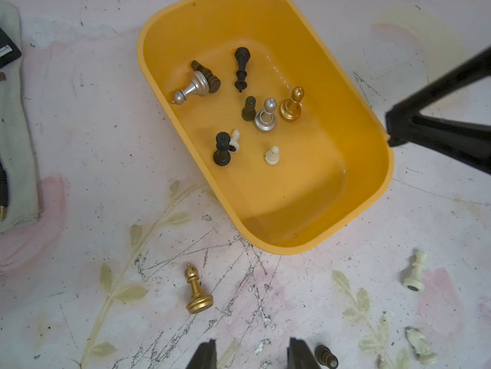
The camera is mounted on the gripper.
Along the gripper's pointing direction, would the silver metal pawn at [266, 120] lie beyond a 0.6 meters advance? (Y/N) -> N
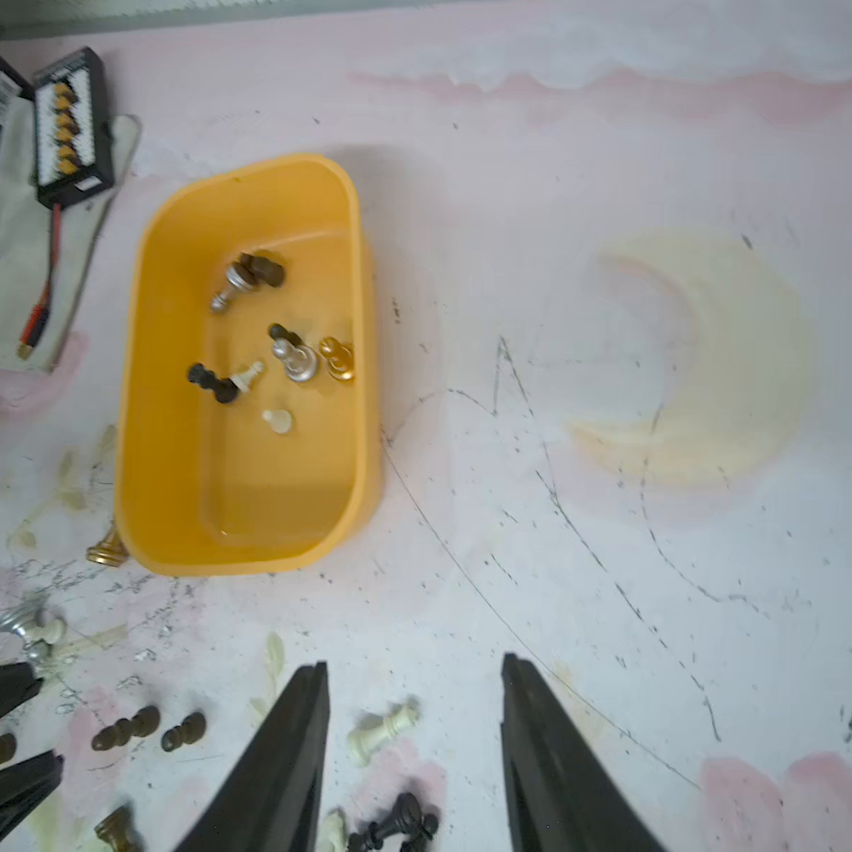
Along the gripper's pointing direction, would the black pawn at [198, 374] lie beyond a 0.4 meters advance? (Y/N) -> N
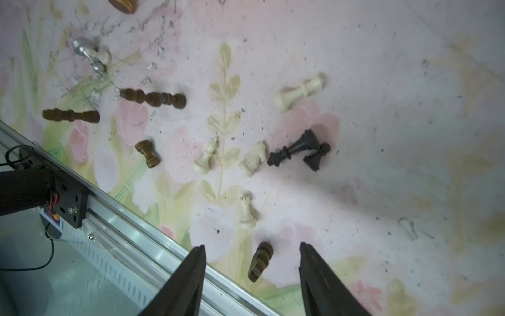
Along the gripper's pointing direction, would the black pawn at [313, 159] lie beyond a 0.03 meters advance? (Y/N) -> Y
